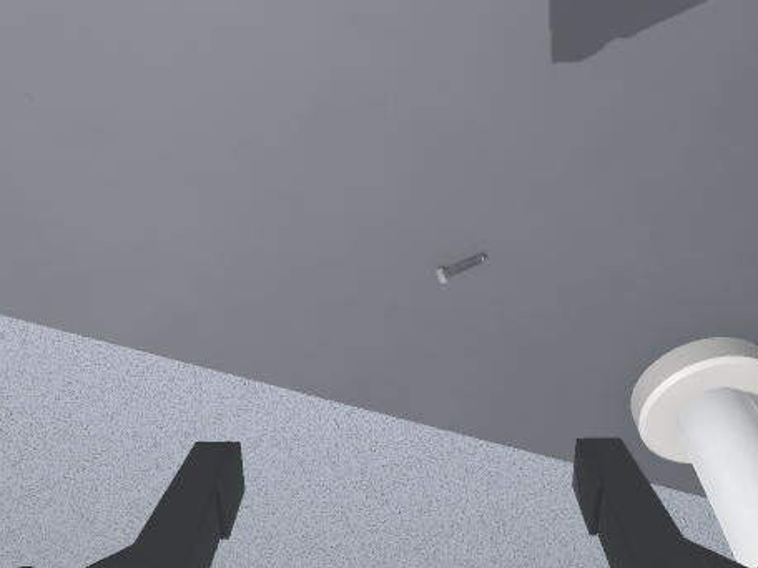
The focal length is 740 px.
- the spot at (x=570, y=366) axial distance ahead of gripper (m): 0.279
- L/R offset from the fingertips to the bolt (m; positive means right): 0.028
